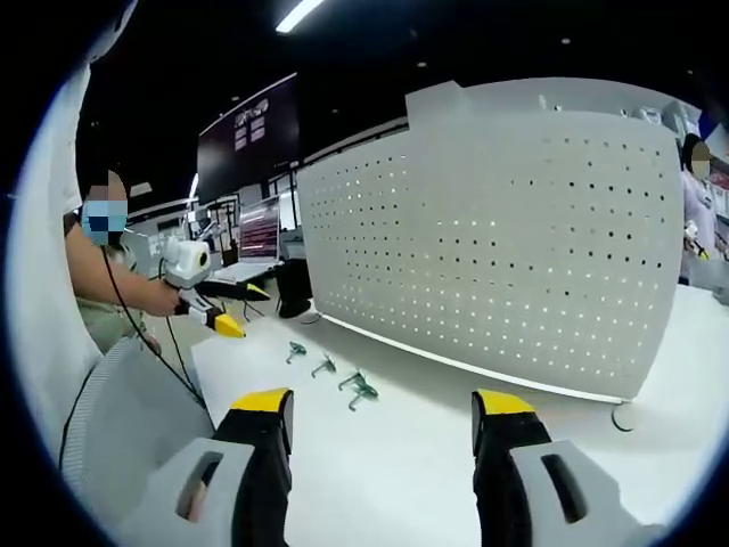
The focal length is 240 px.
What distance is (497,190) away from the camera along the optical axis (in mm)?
254

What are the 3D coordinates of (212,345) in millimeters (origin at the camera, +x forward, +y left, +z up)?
(484, 417, -164)

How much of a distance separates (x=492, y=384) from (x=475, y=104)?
9.865ft

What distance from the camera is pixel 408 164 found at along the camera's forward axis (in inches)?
12.80

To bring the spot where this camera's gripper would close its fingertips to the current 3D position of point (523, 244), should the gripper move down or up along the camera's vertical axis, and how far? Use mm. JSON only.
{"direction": "up", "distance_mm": 99}

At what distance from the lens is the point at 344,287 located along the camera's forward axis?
1.679 ft

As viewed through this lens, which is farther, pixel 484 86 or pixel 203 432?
pixel 484 86

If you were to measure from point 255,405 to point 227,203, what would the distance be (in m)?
5.00

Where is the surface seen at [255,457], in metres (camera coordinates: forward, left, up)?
(0.053, 0.039, -0.056)

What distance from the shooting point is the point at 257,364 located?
0.42 m

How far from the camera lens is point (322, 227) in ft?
1.67

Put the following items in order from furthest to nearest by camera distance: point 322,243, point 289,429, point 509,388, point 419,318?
point 322,243
point 419,318
point 509,388
point 289,429

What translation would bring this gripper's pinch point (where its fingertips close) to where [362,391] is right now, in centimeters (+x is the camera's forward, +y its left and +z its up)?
(20.5, 3.5, -11.0)

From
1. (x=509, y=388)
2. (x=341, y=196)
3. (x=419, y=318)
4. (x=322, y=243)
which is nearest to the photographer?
(x=509, y=388)

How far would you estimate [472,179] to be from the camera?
0.890 ft

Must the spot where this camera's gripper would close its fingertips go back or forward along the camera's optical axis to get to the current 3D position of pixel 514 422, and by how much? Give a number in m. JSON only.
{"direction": "back", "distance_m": 0.057}

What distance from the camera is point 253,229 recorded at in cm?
87.2

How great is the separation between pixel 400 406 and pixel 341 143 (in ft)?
15.50

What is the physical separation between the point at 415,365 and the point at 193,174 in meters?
5.32

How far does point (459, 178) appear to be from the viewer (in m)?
0.28

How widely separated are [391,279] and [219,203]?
208.62 inches

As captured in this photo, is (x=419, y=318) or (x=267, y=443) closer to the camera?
(x=267, y=443)

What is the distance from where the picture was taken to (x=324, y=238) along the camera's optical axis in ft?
1.68

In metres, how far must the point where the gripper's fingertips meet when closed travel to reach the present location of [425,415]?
0.20

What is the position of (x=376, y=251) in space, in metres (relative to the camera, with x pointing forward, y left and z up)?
(0.420, 0.004, 0.051)

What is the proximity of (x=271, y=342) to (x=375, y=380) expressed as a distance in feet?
0.90
